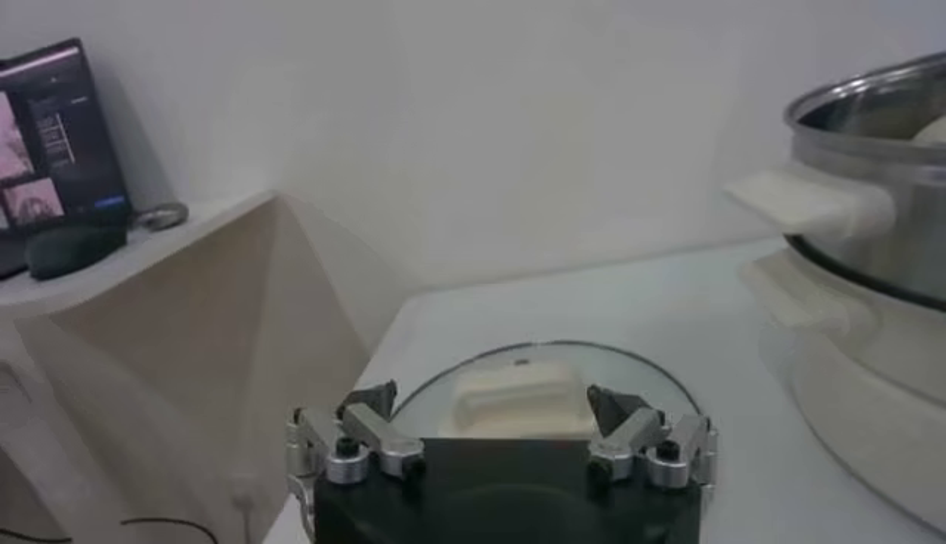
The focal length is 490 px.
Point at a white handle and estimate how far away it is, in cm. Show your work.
Pixel: (813, 203)
Endpoints: (737, 182), (890, 227)
Size in the image = sqrt((890 - 737)^2 + (227 - 182)^2) = 159 px
True size: about 8.0 cm
Distance = focal length * true size / size in the image = 490 * 8.0 / 159 = 24.7 cm
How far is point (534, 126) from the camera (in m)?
0.63
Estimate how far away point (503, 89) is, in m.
0.62
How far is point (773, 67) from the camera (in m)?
0.55
